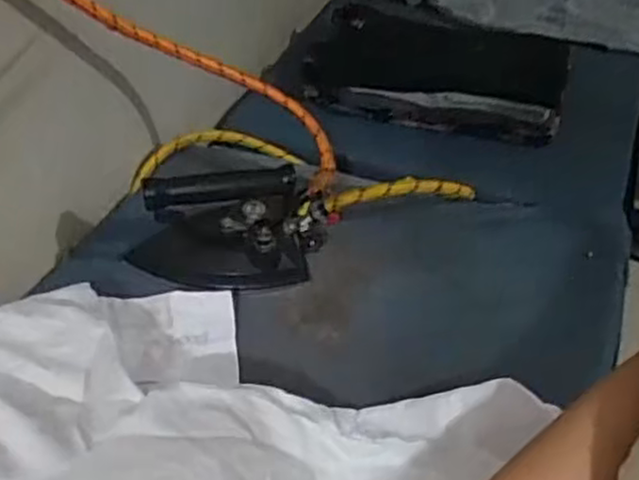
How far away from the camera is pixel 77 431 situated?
0.56 m

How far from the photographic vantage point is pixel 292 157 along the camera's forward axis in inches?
41.27

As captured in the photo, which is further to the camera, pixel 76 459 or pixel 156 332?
pixel 156 332

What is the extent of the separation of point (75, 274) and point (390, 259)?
34.0 centimetres

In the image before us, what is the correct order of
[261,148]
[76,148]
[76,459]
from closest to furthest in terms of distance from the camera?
[76,459] < [76,148] < [261,148]

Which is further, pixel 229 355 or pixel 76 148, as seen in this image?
pixel 76 148

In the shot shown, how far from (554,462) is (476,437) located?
0.21 meters

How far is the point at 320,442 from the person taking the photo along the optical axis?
60.6cm

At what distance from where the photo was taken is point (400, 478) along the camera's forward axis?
617 millimetres

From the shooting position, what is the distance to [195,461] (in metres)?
0.55

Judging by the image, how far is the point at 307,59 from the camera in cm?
116.0

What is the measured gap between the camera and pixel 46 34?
2.367ft

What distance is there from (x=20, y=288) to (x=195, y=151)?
0.996 feet

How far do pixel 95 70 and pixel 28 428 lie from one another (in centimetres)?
41.2

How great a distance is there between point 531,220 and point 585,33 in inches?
25.92

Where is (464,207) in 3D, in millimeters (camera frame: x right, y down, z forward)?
(175, -39, 881)

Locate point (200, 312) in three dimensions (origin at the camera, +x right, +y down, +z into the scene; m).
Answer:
(-0.121, 0.074, 0.751)

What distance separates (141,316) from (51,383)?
15.4cm

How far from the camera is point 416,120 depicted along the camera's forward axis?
1095 millimetres

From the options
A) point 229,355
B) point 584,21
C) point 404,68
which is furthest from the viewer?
point 584,21

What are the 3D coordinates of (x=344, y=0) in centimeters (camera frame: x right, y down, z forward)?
(4.4, -41.9, 130.1)

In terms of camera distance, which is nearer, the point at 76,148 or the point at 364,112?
the point at 76,148

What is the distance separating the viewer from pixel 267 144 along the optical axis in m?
1.03
